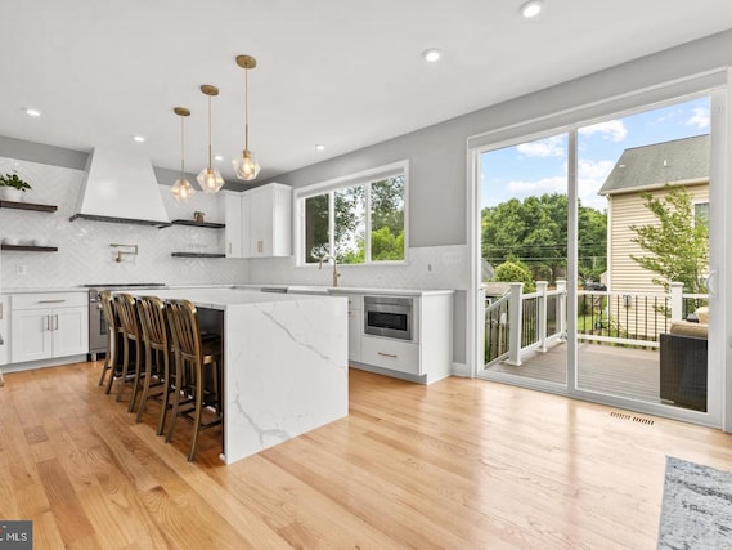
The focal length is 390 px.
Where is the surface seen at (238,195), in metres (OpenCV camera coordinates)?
(-2.04, -1.28, 6.17)

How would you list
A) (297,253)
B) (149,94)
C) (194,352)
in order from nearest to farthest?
(194,352)
(149,94)
(297,253)

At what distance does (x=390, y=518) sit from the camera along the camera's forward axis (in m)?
1.64

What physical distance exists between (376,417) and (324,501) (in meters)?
1.07

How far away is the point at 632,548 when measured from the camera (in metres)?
1.48

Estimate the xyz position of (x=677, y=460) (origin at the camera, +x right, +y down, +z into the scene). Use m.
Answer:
(1.69, 1.01, 2.17)

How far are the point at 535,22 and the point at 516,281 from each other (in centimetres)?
212

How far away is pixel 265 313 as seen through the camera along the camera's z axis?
2275 millimetres

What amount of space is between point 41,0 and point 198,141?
2358mm

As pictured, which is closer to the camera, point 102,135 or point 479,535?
point 479,535

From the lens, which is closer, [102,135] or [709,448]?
[709,448]

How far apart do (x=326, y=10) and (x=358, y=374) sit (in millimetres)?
3164

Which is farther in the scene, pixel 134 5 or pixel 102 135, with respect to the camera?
pixel 102 135

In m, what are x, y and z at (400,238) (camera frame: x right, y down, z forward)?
(0.40, -0.42, 4.54)

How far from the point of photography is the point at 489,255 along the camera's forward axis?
384 cm

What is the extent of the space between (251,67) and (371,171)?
205 centimetres

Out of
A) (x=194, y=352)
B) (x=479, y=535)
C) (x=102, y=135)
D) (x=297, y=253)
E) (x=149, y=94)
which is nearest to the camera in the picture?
(x=479, y=535)

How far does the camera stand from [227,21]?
238cm

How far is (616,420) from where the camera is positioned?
2.76m

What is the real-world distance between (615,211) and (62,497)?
3.91m

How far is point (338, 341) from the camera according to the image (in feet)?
9.07

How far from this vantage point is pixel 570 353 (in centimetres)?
327

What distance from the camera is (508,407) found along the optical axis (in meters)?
3.01
